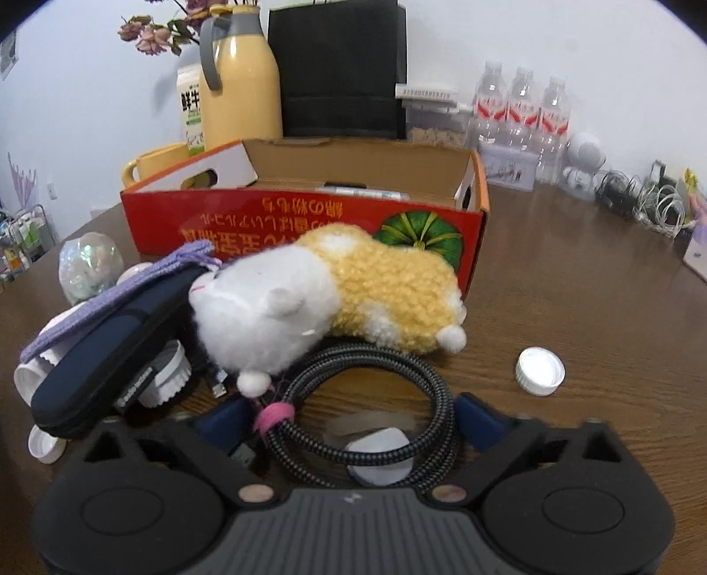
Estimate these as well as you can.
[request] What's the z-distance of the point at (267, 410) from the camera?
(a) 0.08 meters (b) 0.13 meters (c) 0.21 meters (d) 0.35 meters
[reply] b
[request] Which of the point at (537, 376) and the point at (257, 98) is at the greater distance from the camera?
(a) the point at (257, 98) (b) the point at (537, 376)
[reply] a
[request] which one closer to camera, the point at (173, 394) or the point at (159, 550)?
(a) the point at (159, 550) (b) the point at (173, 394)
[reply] a
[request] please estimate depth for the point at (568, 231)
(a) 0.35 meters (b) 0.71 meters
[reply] a
